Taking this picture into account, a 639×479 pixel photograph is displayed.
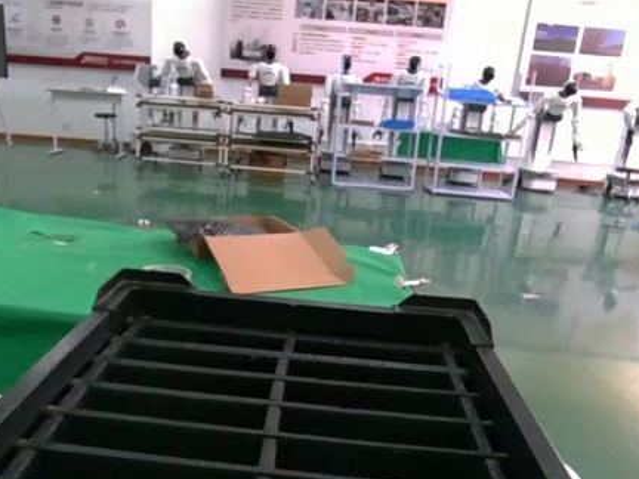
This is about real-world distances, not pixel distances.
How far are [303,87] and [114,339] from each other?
216.80 inches

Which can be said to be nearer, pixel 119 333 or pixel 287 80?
pixel 119 333

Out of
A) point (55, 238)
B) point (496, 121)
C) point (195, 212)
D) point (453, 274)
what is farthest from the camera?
point (496, 121)

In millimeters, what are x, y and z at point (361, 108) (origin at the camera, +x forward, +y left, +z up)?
(5917, -410, 1292)

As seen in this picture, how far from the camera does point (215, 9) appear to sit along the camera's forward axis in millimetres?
6281

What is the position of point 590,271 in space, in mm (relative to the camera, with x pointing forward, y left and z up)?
(4079, -1852, -223)

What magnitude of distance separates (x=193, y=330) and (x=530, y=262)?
394.3cm

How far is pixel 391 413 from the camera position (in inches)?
15.28

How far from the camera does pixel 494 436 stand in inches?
15.01

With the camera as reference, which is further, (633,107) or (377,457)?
(633,107)

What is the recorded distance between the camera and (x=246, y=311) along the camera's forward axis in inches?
20.23

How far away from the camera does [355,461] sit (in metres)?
0.342

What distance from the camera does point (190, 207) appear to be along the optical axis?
4.540 meters

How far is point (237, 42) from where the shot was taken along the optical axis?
20.694 feet

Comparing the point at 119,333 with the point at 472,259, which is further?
the point at 472,259

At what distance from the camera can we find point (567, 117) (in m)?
6.121

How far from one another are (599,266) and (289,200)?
246.8cm

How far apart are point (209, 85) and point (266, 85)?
591 millimetres

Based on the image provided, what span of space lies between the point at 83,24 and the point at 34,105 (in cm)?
104.2

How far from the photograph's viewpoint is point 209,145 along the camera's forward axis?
5.981 meters

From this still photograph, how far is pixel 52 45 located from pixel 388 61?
3611mm

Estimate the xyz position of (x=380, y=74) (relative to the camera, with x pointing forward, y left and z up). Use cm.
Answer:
(628.3, -63.4, 172.1)

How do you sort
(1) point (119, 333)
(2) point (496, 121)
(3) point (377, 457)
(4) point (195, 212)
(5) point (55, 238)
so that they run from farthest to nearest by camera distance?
(2) point (496, 121)
(4) point (195, 212)
(5) point (55, 238)
(1) point (119, 333)
(3) point (377, 457)
